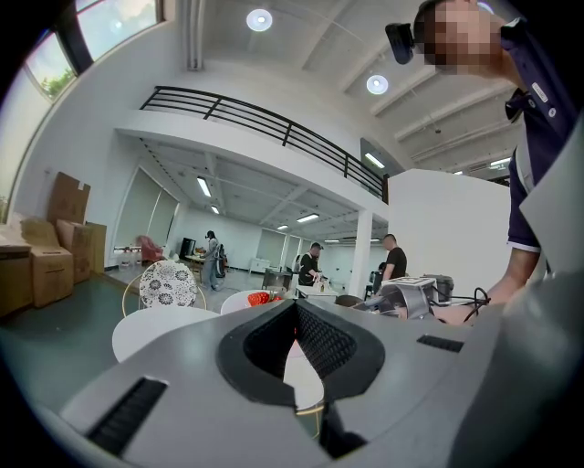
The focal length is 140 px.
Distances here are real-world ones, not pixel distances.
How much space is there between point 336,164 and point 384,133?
3056 millimetres

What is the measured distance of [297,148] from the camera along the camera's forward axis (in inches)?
94.60

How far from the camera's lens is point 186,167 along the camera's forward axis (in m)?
2.585

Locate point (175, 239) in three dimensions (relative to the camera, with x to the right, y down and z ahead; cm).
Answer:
(-469.9, 23.7, 451.9)

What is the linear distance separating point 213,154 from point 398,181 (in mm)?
4382

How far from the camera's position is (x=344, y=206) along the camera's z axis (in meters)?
3.460

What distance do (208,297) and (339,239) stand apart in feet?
14.848

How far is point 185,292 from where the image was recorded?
0.777 metres

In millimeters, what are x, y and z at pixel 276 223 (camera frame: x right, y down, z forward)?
(-628, -364, 5171)

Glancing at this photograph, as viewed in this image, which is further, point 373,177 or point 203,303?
point 373,177

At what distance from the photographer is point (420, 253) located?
2.296 meters

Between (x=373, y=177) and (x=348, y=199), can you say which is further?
(x=373, y=177)

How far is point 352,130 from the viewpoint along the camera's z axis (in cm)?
316.8

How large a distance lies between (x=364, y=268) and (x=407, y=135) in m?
5.034

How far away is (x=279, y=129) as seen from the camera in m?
2.255

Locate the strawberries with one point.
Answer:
[259,299]

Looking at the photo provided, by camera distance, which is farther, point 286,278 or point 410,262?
point 286,278

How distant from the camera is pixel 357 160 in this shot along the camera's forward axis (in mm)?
3021
